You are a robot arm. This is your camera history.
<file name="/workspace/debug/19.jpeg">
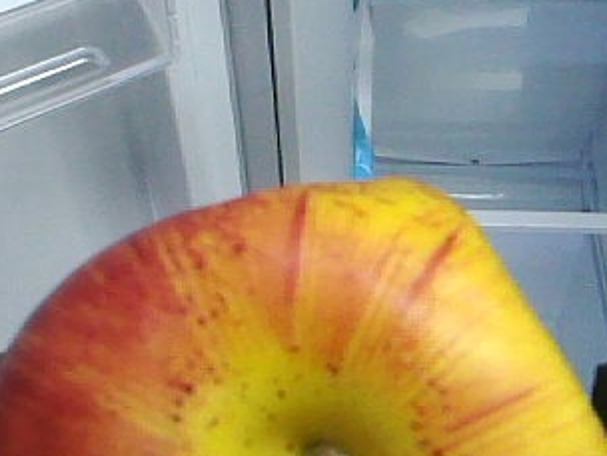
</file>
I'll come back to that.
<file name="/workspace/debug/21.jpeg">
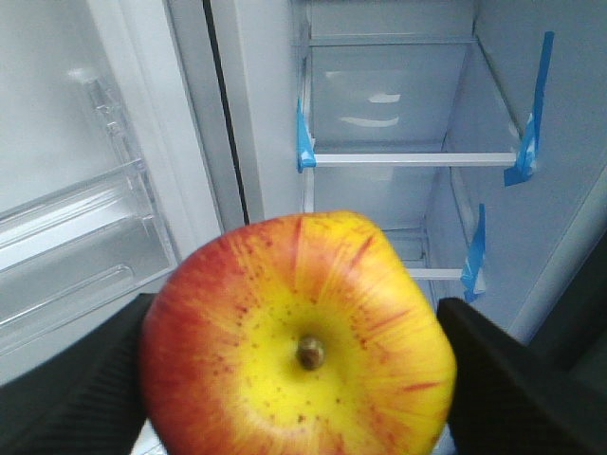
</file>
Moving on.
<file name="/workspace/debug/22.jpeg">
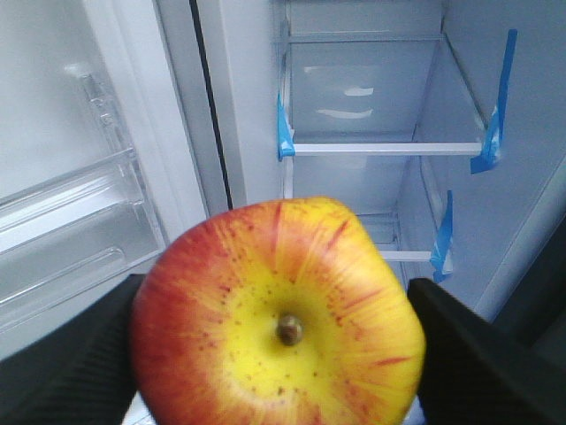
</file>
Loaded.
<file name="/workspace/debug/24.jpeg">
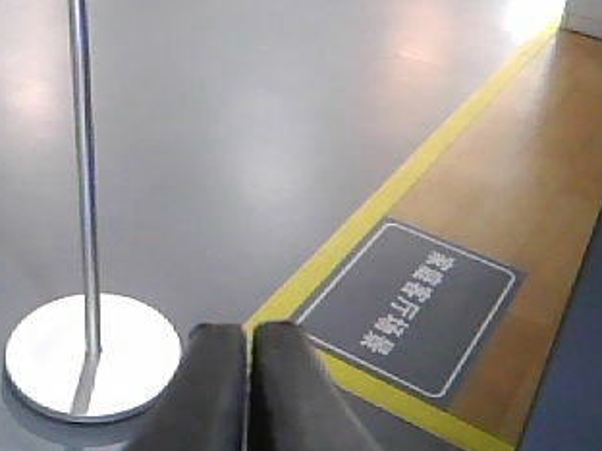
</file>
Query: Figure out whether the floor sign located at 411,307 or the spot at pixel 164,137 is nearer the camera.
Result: floor sign located at 411,307
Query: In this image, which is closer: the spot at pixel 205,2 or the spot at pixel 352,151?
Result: spot at pixel 352,151
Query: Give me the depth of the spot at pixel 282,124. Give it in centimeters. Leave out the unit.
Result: 227.1
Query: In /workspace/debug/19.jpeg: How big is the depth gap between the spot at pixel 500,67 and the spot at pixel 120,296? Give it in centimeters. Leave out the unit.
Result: 101.7
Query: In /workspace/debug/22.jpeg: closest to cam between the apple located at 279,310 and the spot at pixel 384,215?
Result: apple located at 279,310
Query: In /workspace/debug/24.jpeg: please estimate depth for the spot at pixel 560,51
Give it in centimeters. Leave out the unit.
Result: 283.1
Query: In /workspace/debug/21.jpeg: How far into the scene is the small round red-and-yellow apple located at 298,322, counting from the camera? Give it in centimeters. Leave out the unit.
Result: 9.4
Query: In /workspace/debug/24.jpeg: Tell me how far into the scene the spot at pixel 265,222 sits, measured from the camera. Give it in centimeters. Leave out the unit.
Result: 192.9
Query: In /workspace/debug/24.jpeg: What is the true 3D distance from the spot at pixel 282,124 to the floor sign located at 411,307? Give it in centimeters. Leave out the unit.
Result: 68.6
